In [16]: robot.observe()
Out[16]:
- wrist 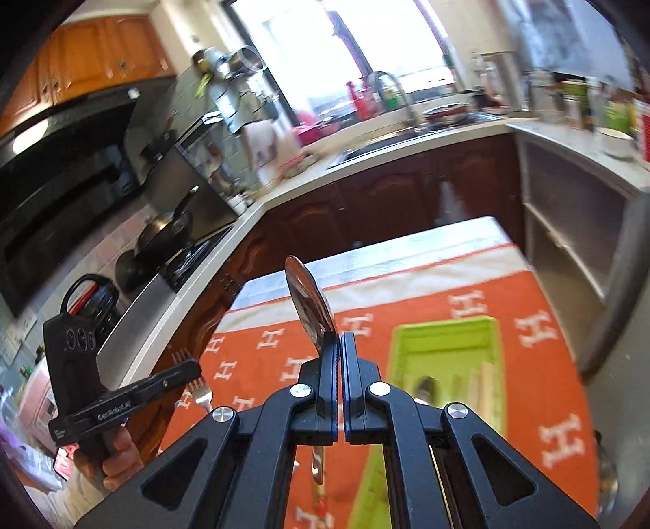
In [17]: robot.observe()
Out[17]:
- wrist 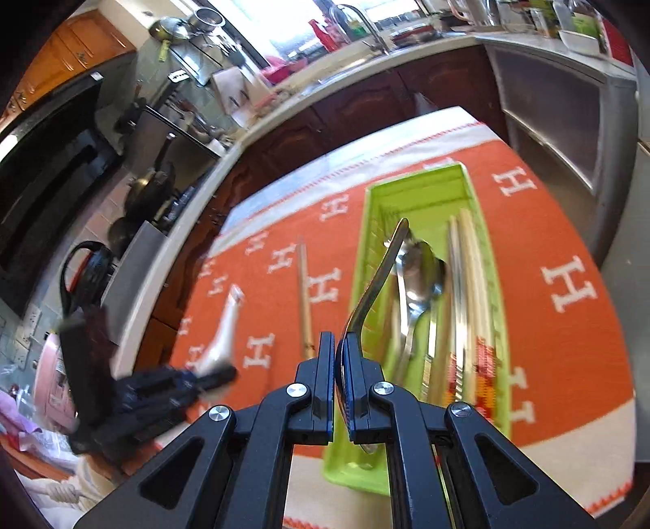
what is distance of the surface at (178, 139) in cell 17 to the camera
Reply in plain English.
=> I'd say 1.010 metres.
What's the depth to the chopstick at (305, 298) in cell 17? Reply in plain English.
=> It's 0.366 metres away.
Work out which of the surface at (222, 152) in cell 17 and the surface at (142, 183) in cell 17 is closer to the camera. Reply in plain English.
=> The closer one is the surface at (142, 183) in cell 17.
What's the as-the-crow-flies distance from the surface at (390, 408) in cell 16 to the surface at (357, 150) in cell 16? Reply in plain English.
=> About 1.505 metres, straight-line.
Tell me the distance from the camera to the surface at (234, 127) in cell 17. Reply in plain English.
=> I'd estimate 1.283 metres.
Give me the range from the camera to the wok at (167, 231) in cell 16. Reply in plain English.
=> 0.835 metres, roughly.
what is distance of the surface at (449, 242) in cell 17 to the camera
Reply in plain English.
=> Depth: 0.271 metres.
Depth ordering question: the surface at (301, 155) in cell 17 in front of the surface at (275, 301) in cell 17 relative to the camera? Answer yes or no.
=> No.
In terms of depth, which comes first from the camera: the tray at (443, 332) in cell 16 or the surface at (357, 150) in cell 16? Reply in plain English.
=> The tray at (443, 332) in cell 16 is nearer the lens.
